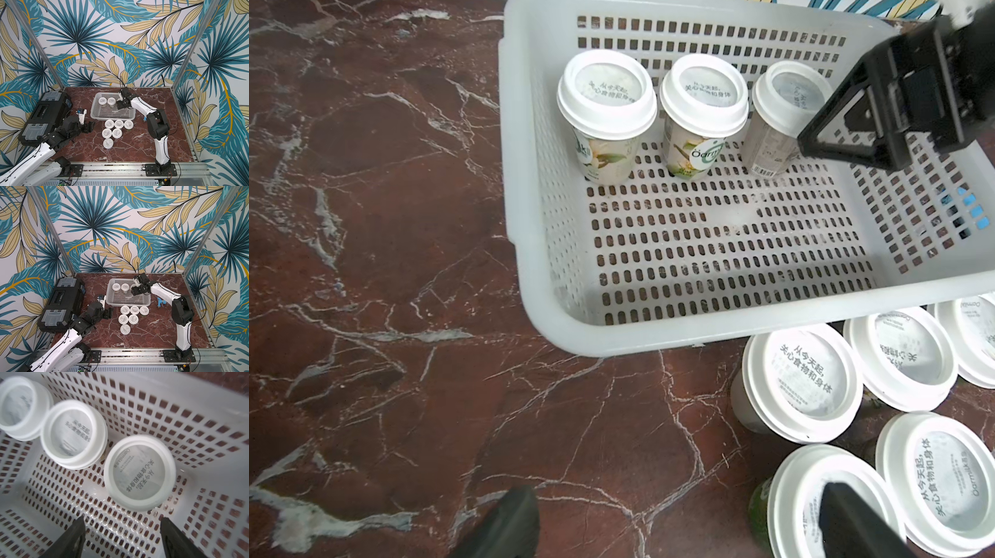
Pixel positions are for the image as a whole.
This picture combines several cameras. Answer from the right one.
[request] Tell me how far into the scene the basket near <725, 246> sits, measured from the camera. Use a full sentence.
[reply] Along the camera's viewing axis, the basket near <725, 246> is 333 mm out.
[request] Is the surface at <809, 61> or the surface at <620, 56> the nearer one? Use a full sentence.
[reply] In this photo, of the surface at <809, 61> and the surface at <620, 56>, the one closer to the camera is the surface at <620, 56>.
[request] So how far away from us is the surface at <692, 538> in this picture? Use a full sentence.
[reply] From where the picture was taken, the surface at <692, 538> is about 243 mm away.
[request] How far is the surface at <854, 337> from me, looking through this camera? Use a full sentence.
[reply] The distance between the lens and the surface at <854, 337> is 229 mm.
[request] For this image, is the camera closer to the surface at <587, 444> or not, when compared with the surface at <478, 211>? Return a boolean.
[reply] True
